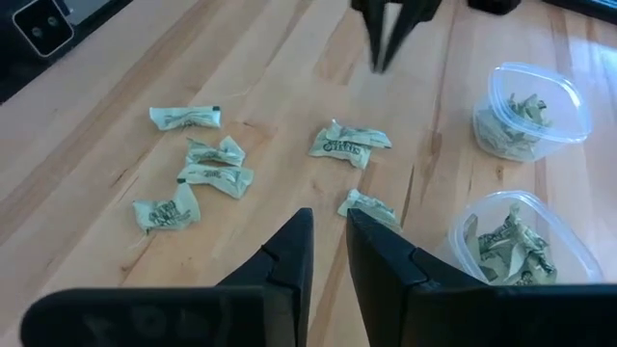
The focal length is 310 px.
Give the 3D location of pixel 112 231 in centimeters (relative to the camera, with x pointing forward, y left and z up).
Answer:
(23.1, 14.4, -4.4)

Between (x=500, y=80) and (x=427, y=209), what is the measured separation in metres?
0.146

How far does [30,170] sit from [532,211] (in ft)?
1.261

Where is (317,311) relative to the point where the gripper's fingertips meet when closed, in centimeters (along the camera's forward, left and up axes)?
(11.2, 0.2, -8.0)

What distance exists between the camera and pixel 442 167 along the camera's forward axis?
30.0 centimetres

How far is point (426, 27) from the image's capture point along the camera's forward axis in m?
0.415

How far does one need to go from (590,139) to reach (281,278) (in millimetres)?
431

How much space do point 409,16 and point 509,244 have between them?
7.12 inches

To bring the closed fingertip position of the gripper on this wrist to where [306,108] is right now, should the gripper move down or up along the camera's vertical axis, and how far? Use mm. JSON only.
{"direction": "up", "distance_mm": 82}

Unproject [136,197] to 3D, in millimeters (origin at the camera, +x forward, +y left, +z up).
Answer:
(247, 134, -20)

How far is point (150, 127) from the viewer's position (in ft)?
0.922

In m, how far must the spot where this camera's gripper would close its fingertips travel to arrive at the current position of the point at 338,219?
0.152

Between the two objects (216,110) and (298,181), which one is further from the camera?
(216,110)

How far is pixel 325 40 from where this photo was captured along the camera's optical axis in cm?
37.4

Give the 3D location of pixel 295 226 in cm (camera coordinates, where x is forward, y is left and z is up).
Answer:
(9.0, 0.3, -1.6)

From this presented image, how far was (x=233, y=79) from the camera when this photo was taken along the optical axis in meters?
0.323

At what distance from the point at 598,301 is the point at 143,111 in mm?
321

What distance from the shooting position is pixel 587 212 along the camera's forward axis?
0.294 m

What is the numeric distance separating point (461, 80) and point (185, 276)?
355 millimetres

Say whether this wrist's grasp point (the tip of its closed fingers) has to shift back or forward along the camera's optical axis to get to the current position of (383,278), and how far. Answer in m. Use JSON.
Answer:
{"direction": "back", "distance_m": 0.035}

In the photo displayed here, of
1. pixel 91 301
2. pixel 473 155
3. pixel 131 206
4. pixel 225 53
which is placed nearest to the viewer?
pixel 91 301

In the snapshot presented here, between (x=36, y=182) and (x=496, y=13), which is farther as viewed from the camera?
(x=496, y=13)

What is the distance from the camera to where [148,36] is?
1.117ft

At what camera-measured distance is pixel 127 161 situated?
0.262 metres

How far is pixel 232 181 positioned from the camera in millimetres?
255

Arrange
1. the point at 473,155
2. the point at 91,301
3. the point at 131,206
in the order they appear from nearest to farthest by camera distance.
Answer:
the point at 91,301 < the point at 131,206 < the point at 473,155
